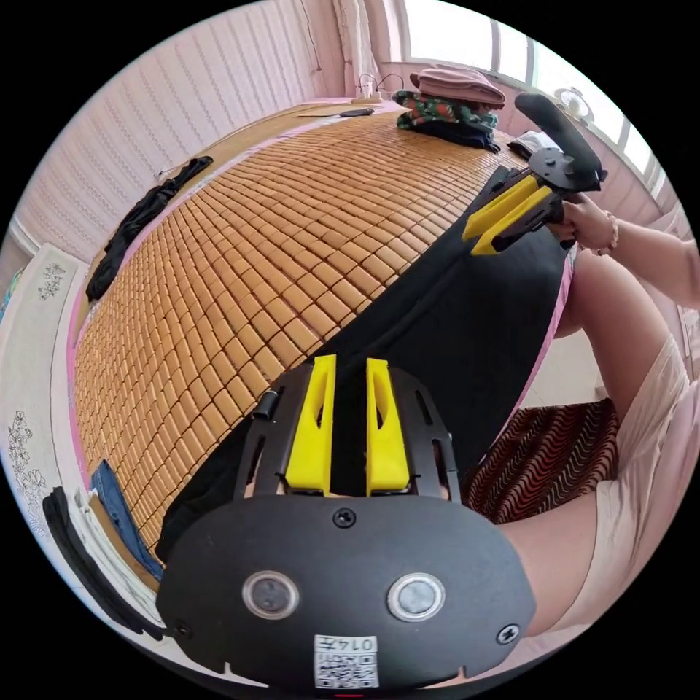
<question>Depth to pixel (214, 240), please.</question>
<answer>33.2 centimeters.</answer>
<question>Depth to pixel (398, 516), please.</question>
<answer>4.6 centimeters.</answer>
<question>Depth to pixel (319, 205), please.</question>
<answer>32.6 centimeters.</answer>
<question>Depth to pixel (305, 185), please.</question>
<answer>35.8 centimeters.</answer>
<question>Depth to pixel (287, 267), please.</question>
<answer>28.3 centimeters.</answer>
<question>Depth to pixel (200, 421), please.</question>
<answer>22.3 centimeters.</answer>
